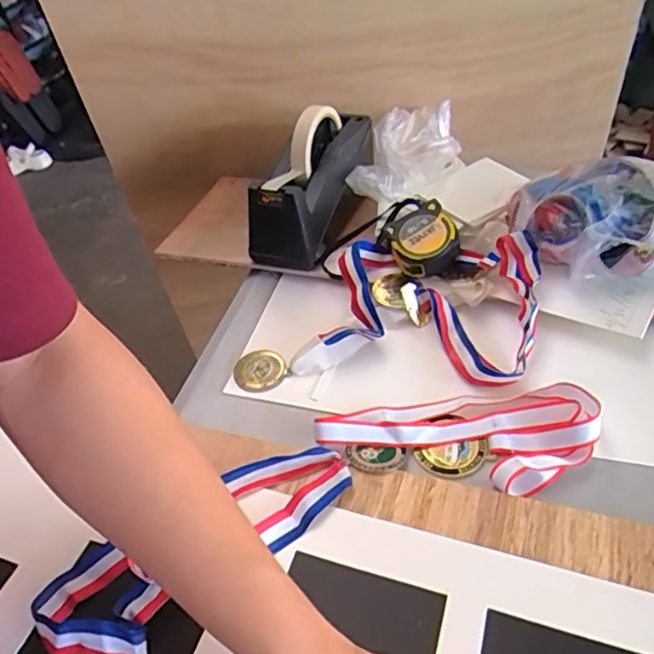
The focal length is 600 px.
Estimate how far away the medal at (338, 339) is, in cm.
57.0
